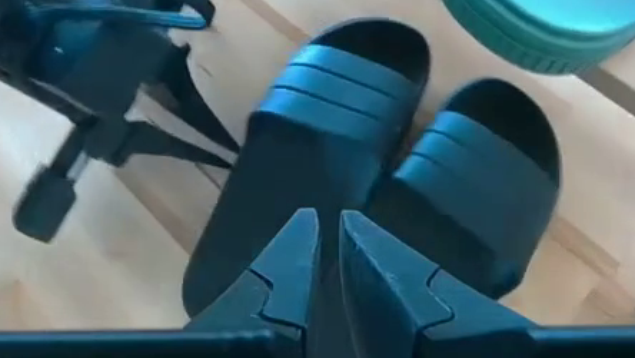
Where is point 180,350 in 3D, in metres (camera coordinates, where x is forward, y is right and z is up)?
(0.035, -0.010, -0.013)

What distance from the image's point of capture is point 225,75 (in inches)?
13.41

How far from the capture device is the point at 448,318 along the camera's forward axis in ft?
0.204

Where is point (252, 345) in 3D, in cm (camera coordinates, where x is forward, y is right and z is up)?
(3.6, -0.5, -1.3)

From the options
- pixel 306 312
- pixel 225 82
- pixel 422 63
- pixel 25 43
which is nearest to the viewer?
pixel 306 312

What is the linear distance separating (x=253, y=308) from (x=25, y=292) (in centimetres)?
29.1

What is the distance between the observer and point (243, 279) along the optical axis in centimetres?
7.2

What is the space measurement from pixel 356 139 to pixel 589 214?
184mm

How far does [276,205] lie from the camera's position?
8.99 inches

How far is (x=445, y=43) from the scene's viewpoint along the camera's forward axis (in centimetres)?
35.1

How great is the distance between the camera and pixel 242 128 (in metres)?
0.329

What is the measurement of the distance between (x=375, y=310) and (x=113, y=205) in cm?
27.1

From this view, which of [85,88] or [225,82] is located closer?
[85,88]

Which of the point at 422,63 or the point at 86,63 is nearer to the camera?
the point at 86,63

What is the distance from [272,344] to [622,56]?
19.9 cm

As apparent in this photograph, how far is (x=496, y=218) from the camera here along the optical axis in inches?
9.40

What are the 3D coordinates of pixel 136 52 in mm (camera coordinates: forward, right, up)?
(211, -85, 59)

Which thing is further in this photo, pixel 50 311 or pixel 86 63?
pixel 50 311

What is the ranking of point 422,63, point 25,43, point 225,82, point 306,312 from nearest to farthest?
point 306,312, point 25,43, point 422,63, point 225,82

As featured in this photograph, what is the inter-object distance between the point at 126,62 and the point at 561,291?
28.6cm

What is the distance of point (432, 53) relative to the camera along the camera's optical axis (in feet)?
1.141

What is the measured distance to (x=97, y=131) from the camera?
231mm

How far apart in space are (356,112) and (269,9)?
0.549 feet
